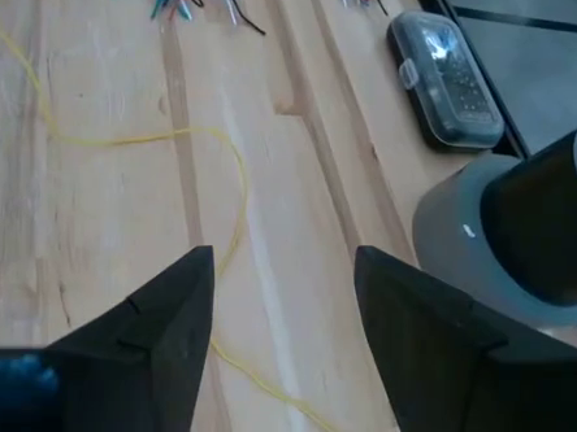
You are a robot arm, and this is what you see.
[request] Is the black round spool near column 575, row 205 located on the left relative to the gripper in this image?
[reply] no
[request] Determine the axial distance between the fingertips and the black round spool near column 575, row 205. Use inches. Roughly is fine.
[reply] 5 inches
